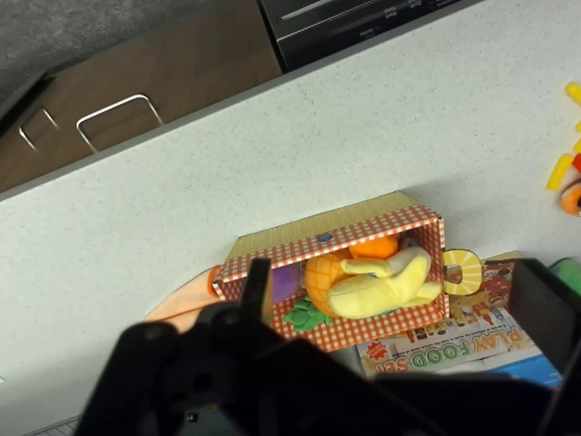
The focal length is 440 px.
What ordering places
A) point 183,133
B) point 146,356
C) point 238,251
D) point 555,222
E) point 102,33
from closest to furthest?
point 146,356 < point 183,133 < point 238,251 < point 555,222 < point 102,33

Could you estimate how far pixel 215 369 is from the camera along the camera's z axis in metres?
0.11

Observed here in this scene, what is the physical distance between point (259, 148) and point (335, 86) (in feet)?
0.36

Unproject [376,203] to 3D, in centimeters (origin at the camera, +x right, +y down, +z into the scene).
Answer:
(10.9, -1.8, 55.9)

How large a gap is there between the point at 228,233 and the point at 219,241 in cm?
1.7

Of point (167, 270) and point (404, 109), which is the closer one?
point (404, 109)

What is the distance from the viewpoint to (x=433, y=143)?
54.2 cm

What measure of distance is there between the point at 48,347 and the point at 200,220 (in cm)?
32.6

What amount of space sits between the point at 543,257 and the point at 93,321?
0.69m

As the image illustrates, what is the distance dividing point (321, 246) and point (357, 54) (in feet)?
0.69

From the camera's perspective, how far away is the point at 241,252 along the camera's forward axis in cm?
54.9

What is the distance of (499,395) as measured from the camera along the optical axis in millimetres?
89

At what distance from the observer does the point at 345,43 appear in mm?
521

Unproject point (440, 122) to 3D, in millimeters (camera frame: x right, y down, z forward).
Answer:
(179, -114, 525)

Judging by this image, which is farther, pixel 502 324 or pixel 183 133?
pixel 502 324

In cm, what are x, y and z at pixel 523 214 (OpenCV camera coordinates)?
(33.7, -0.5, 63.4)

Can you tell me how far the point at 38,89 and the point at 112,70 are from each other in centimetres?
26.0

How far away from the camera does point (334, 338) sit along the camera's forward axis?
0.61 m

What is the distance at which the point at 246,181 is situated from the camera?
545mm

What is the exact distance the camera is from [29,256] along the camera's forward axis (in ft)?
1.88

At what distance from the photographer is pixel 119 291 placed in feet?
2.05

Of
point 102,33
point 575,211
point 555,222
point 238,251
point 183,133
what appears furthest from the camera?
point 102,33

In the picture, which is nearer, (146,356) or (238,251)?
(146,356)
